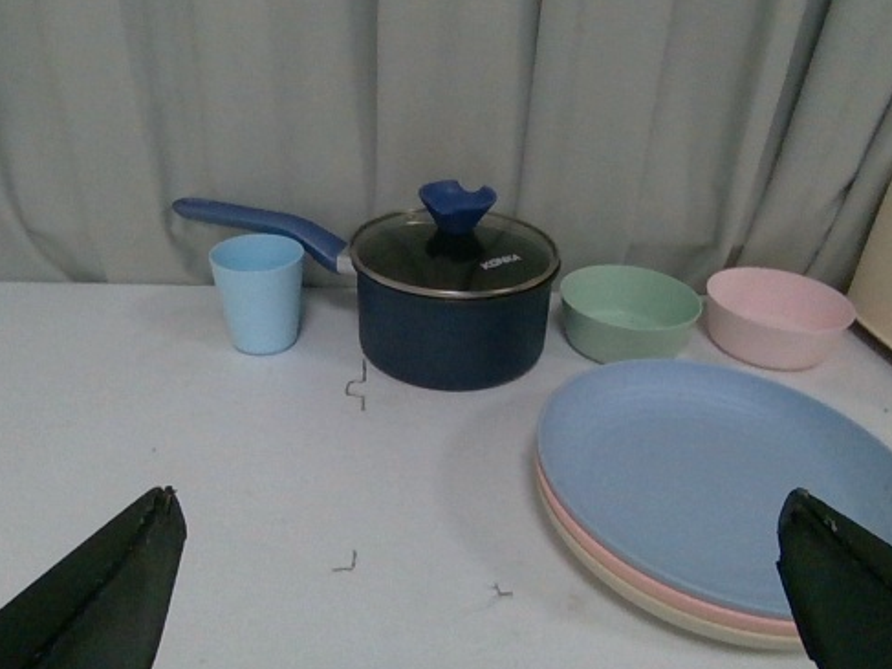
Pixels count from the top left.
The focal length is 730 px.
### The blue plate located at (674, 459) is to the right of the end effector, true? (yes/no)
Yes.

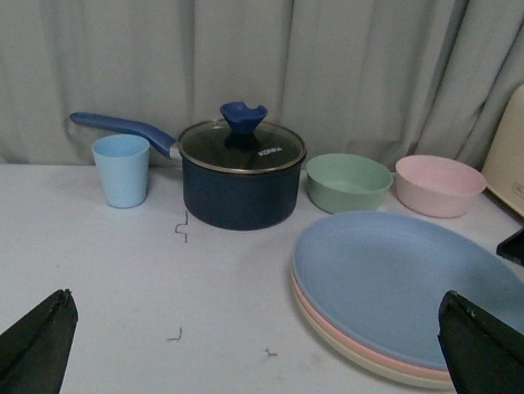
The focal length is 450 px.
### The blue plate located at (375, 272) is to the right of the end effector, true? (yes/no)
Yes.

